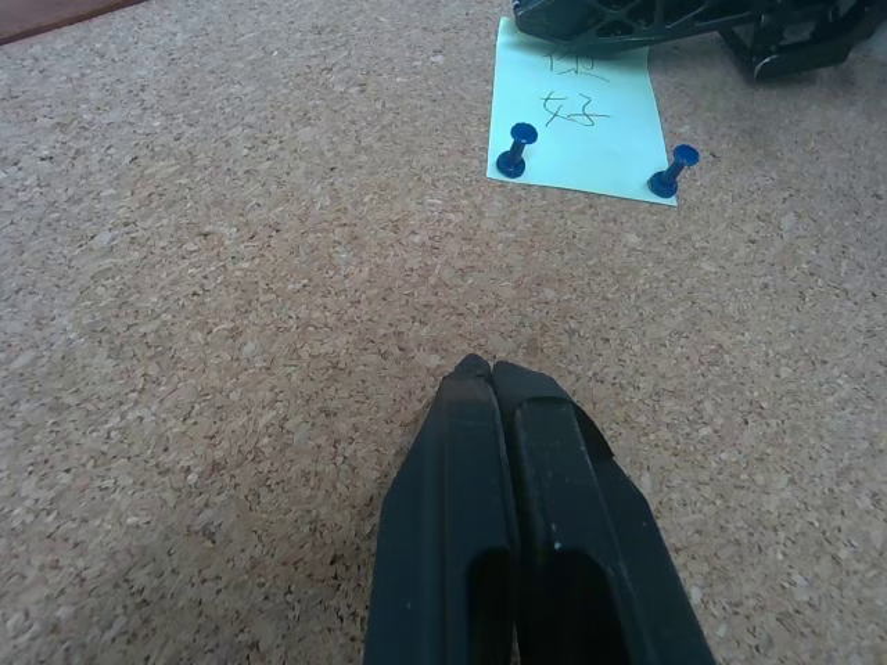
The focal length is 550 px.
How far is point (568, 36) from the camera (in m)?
0.173
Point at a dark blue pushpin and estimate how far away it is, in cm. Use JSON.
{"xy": [524, 135], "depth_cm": 13.5}
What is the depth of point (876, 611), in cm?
9.4
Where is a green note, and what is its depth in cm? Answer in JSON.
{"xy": [592, 111], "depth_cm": 16.3}
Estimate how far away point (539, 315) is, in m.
0.119
